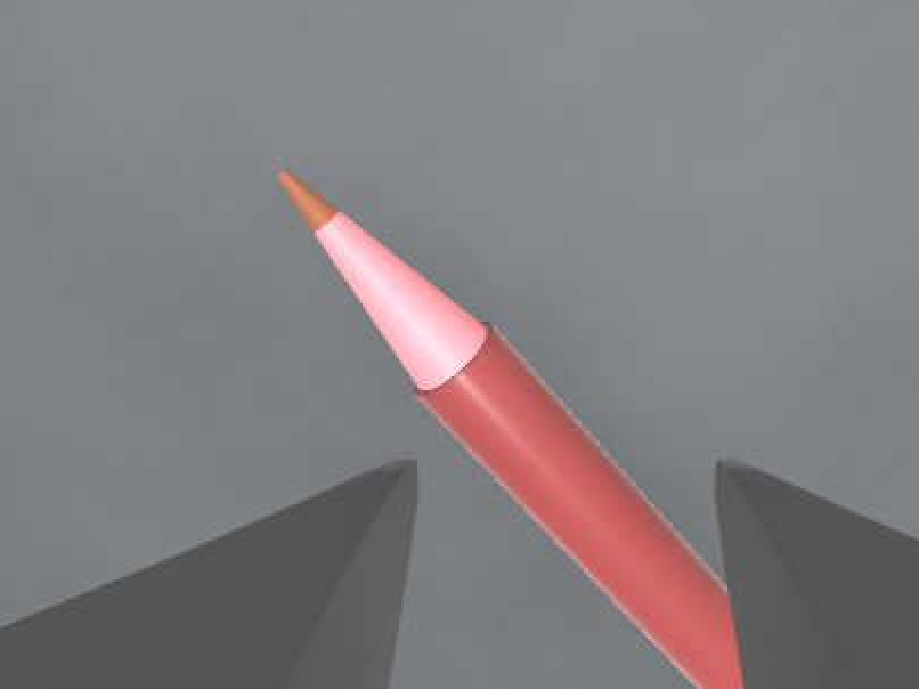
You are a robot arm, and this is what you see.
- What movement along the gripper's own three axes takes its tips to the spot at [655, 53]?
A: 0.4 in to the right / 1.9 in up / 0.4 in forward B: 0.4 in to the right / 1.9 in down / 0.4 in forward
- A
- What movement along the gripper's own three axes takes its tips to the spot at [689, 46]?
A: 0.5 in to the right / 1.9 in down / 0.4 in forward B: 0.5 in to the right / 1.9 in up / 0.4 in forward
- B
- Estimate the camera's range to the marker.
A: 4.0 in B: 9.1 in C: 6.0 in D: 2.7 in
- A
